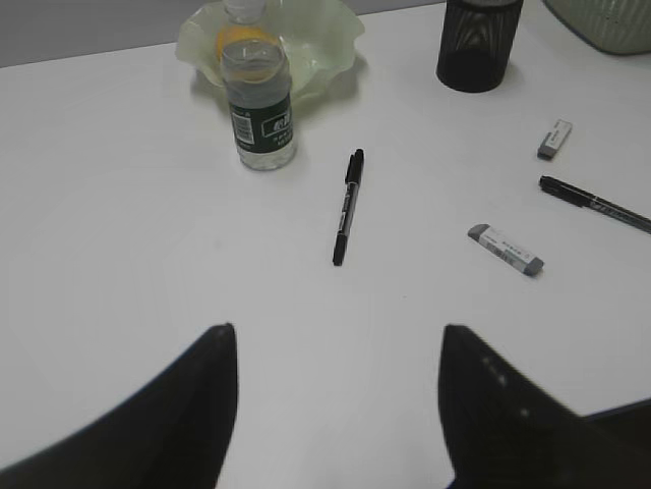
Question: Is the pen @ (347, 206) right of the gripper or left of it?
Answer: right

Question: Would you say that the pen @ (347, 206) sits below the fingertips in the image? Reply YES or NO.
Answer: NO

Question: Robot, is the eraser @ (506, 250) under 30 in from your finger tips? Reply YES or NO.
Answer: YES

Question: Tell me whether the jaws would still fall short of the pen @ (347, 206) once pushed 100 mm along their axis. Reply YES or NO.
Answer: YES

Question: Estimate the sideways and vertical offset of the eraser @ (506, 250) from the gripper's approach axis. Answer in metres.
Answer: 0.145 m to the right; 0.092 m down

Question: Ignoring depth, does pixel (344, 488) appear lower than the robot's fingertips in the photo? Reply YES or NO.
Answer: YES

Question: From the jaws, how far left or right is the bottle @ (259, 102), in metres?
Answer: 0.063 m to the left

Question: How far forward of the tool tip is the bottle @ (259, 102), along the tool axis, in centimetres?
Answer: around 35.0 cm

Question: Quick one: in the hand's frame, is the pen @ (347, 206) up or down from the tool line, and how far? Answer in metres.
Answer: 0.070 m down

